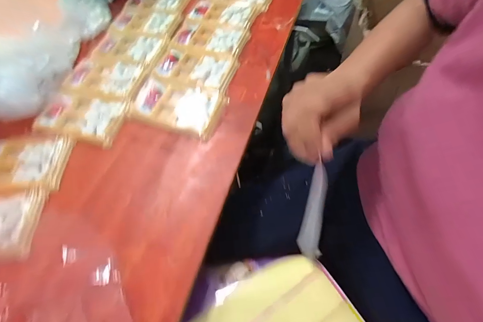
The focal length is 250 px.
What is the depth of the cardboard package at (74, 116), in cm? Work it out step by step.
Edge pixels: (44, 108), (121, 125)
Real size ~ 12.1 cm
Size in the image = sqrt((121 - 44)**2 + (125 - 108)**2) = 79 px
Depth = focal length * real size / size in the image = 250 * 12.1 / 79 = 38.3 cm
